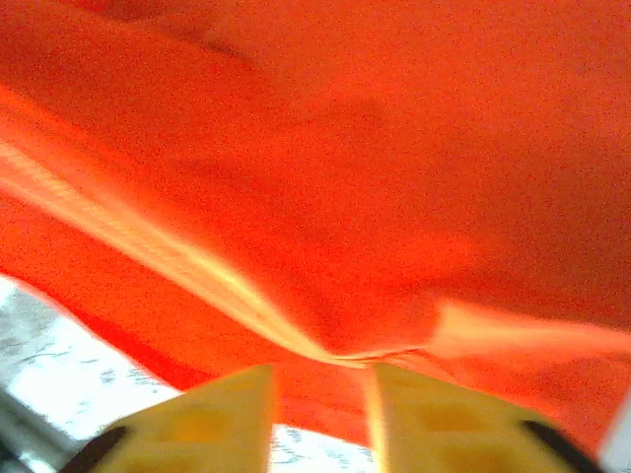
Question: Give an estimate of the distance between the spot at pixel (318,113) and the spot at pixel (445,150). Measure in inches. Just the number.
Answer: 3.3

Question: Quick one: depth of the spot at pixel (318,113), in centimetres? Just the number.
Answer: 25.3

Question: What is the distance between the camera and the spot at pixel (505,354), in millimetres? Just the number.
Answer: 194

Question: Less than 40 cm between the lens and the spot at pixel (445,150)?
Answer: Yes.

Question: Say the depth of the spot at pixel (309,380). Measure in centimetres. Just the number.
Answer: 22.7

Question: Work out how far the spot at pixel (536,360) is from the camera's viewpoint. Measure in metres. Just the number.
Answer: 0.190

